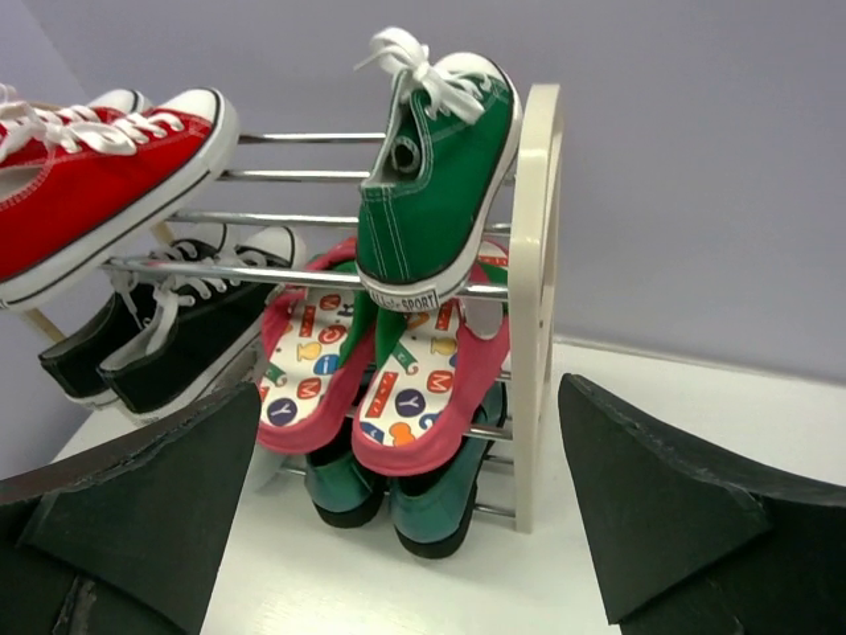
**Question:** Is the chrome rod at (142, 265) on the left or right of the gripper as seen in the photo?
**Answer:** Going by the photo, left.

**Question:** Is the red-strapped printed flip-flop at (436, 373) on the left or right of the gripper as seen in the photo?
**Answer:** Going by the photo, right.

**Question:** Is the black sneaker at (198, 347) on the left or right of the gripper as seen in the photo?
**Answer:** Going by the photo, left.

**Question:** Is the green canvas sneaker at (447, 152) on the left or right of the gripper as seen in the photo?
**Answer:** Going by the photo, right.

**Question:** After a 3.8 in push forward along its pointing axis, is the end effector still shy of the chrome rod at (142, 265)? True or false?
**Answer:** true

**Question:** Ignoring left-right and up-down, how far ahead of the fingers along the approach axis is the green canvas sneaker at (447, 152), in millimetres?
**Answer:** The green canvas sneaker at (447, 152) is 188 mm ahead.

